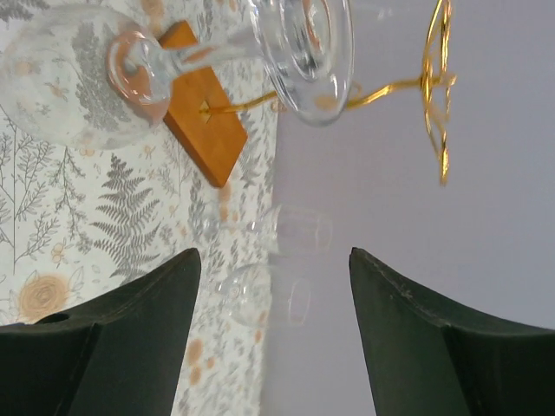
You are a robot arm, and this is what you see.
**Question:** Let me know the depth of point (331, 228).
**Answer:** 70.9 centimetres

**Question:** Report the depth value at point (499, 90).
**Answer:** 58.4 centimetres

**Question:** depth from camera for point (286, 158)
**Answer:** 75.8 centimetres

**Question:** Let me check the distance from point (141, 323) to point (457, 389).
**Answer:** 7.1 centimetres

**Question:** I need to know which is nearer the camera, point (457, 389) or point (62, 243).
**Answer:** point (457, 389)

